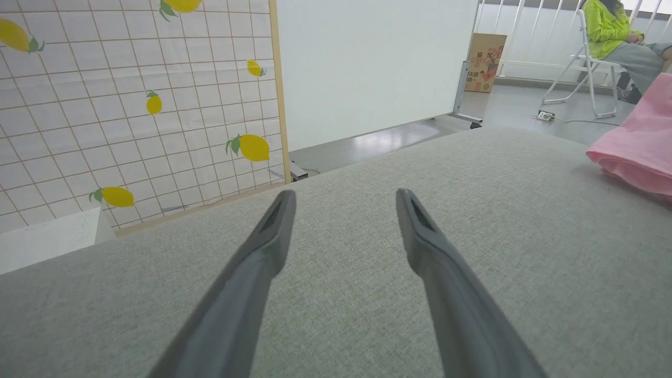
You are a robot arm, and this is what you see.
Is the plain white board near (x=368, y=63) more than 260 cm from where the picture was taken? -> No
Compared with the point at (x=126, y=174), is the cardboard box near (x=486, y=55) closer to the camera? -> No
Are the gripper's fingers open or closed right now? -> The gripper is open, with a clear gap between its two fingers.
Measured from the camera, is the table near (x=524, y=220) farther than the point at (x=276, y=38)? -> No
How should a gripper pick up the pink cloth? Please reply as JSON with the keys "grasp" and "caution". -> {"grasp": "pinch a fold or edge of the fabric and lift slowly", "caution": "avoid dragging it or snagging the material"}
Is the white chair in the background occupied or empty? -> Occupied
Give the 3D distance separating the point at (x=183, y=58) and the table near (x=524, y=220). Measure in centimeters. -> 66.3 cm
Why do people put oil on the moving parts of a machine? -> Oil reduces friction, so the parts move smoothly and wear out more slowly.
